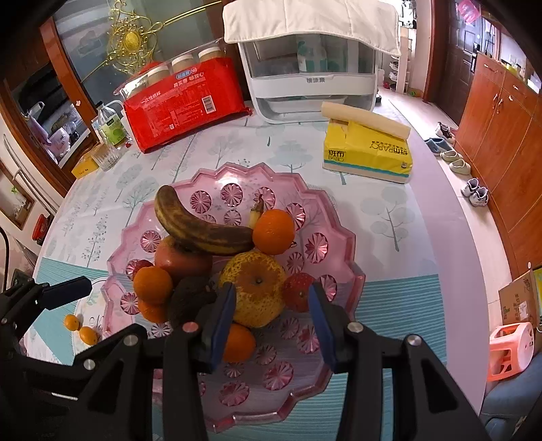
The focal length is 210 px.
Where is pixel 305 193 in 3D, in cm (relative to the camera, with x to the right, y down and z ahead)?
(3.4, -4.0, 20.2)

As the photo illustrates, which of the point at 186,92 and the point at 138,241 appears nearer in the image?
the point at 138,241

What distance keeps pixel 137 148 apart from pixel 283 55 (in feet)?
1.563

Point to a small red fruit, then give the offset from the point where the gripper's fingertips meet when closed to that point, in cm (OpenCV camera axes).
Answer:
[299,294], offset (2.0, 1.1, 2.7)

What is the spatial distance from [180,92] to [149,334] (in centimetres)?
46.4

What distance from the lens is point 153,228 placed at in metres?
0.236

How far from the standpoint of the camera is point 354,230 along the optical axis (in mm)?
242

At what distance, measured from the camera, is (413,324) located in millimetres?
171

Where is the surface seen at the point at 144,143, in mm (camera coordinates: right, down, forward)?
(-316, -222, 407)

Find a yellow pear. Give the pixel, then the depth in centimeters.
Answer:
(255,286), 16.6 centimeters

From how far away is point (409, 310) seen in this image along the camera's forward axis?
18.0cm

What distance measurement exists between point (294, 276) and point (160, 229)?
0.182 m

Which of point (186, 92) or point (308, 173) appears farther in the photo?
point (186, 92)

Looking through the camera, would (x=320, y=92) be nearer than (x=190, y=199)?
No

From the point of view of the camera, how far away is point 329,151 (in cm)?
26.8

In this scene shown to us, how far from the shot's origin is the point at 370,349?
62 mm

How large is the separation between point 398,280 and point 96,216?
0.592 meters

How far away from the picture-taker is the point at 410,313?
0.585 ft

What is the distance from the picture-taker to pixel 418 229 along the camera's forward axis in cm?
22.6
